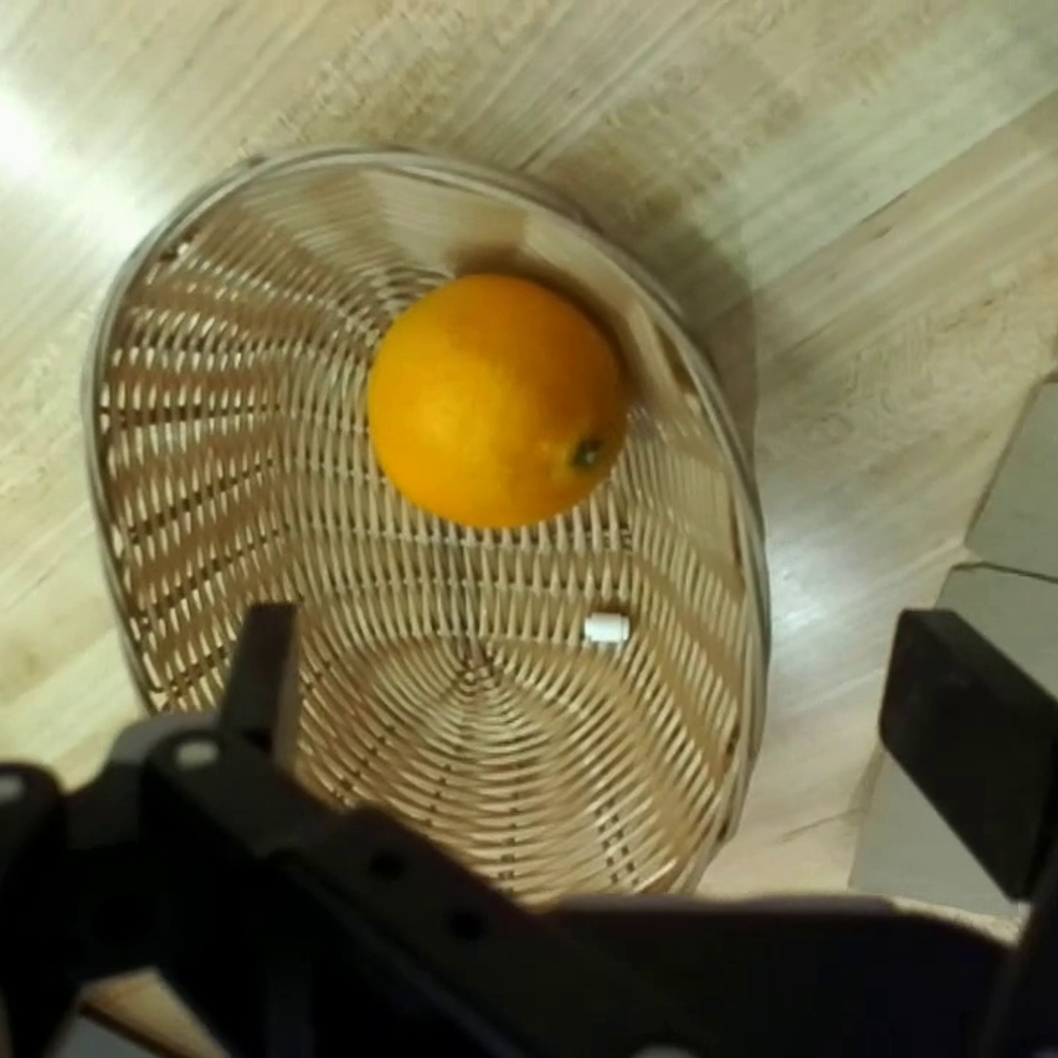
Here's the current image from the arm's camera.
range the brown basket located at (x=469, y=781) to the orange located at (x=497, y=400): 14.5 cm.
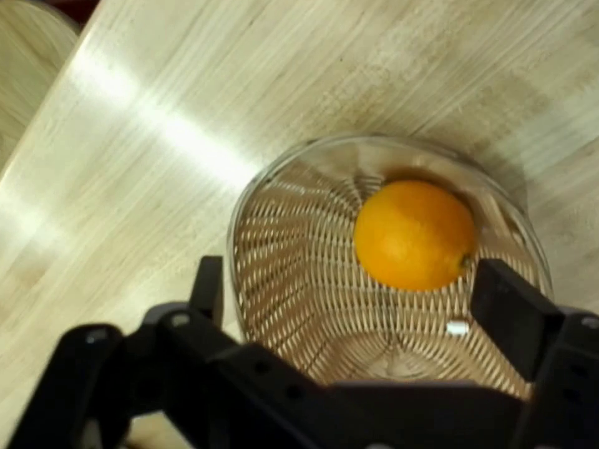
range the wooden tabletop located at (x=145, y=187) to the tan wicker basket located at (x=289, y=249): 11.6 cm.
